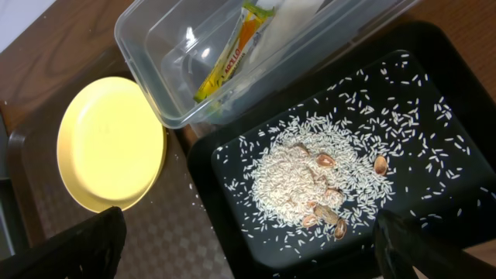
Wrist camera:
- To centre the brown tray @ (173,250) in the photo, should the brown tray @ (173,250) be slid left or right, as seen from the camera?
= right
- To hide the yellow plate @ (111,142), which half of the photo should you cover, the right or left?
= left
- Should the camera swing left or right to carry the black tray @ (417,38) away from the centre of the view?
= left
